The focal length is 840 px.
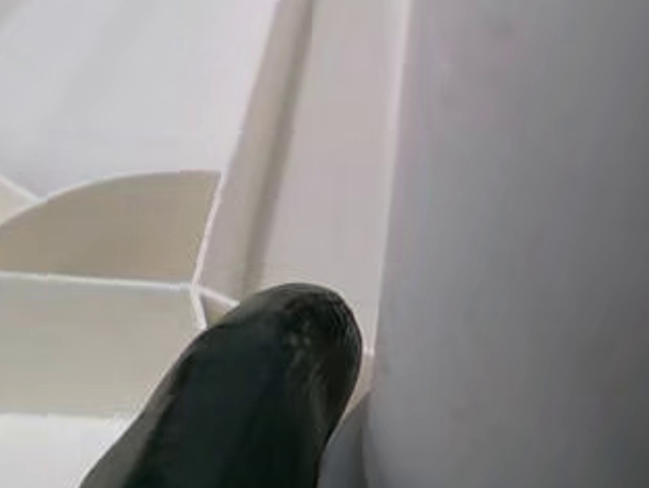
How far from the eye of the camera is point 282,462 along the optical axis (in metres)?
0.07

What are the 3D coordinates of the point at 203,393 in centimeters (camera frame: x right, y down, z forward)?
(-0.9, 1.2, 6.8)

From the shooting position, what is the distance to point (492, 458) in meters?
0.06

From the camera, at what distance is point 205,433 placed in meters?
0.06

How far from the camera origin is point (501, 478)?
0.185 feet

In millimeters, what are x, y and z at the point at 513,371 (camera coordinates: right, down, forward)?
(12, 8, 53)

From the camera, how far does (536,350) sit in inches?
2.02

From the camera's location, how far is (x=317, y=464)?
0.07 m

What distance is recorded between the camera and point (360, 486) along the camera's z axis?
7.2 centimetres

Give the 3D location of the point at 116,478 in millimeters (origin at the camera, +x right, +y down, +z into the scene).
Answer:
(-15, 17, 64)

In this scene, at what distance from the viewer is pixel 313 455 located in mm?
71

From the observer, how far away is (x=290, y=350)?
74 mm
